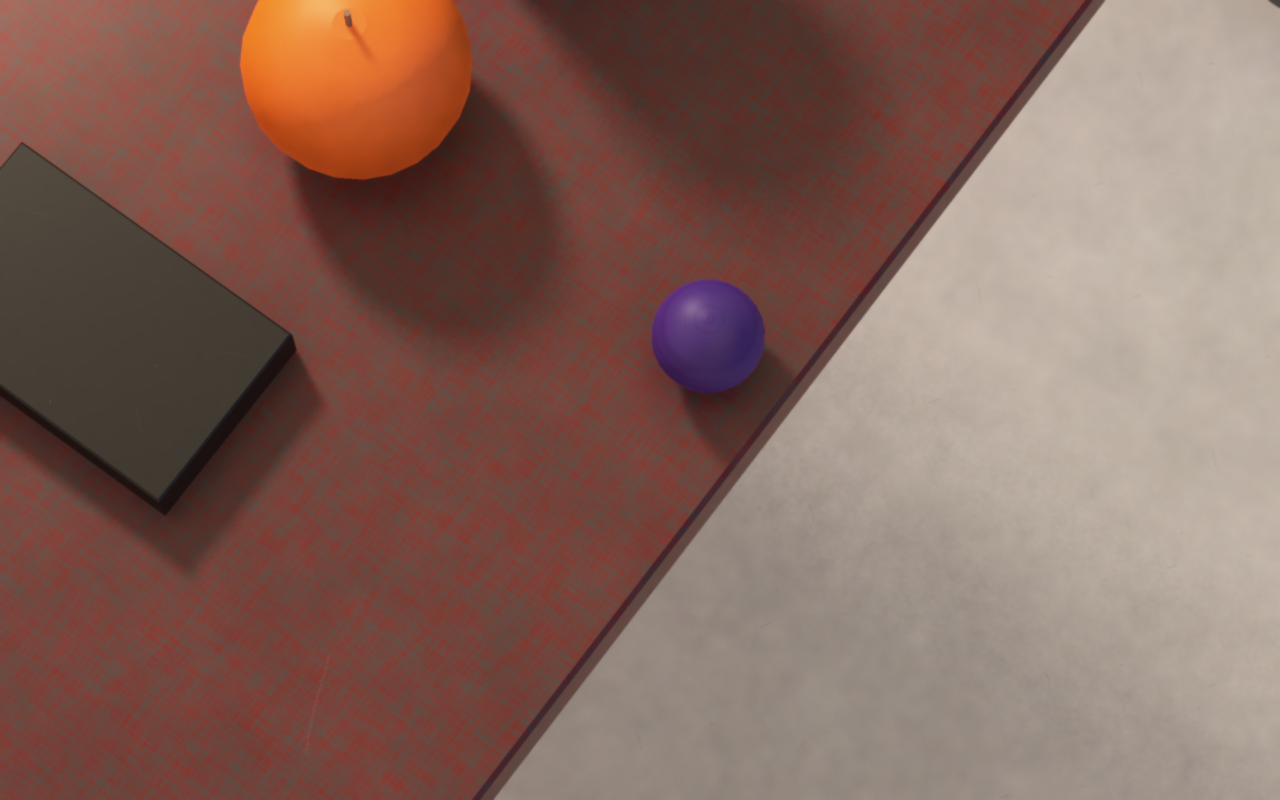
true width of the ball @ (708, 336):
0.04 metres
